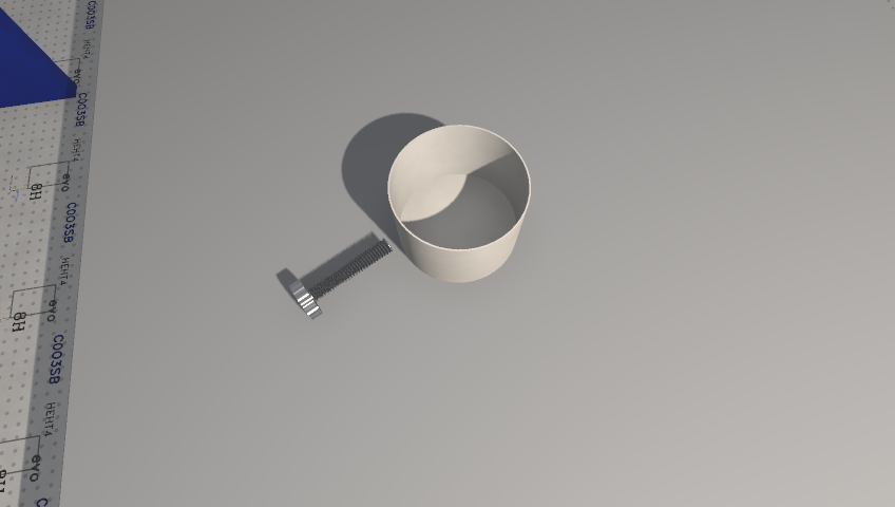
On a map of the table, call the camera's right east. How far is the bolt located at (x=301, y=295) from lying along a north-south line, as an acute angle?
54°
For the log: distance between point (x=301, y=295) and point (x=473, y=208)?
191 millimetres
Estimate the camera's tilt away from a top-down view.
22°
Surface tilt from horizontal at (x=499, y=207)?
0°
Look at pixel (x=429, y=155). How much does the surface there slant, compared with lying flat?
89°
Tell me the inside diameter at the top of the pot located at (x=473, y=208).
121 millimetres
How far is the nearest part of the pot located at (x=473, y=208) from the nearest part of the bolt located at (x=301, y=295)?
11 millimetres
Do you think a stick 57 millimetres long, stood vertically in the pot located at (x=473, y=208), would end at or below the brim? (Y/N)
Y
